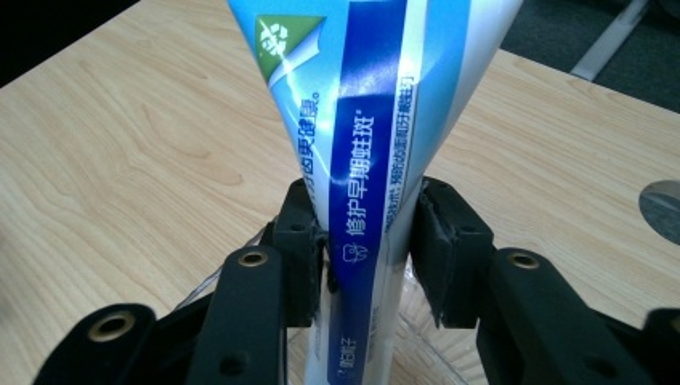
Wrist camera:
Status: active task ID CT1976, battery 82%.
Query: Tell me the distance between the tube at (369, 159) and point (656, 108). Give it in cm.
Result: 30.5 cm
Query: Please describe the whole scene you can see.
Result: Two black gripper fingers are on either side of a blue and white tube with Chinese writing on it. Behind and below it are a clear, ridged object and a light wood-grain table. Dark areas are visible past the table's edges.
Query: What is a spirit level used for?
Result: A spirit level is used to check whether a surface is perfectly horizontal or vertical.
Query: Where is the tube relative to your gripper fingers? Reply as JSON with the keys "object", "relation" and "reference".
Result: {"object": "tube", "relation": "between", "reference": "gripper fingers"}
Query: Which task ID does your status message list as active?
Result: CT1976
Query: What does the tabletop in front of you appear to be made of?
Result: It looks like light-coloured wood or a wood-effect laminate.
